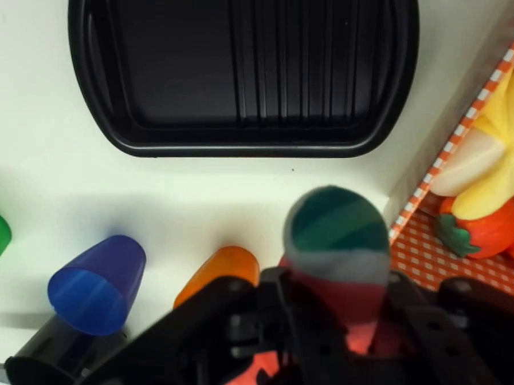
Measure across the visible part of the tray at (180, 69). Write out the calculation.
Real span: about 25.6 cm
Opposite edges: (77, 78), (413, 78)
Span in the image = 413 - 77 = 336 px
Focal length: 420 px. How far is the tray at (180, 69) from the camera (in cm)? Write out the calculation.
Depth = focal length * real span / span in the image = 420 * 25.6 / 336 = 32.0 cm
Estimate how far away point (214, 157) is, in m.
0.353
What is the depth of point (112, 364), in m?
0.091
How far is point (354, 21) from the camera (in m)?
0.305
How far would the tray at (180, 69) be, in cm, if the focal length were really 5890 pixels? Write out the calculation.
Depth = focal length * real span / span in the image = 5890 * 25.6 / 336 = 448.8 cm
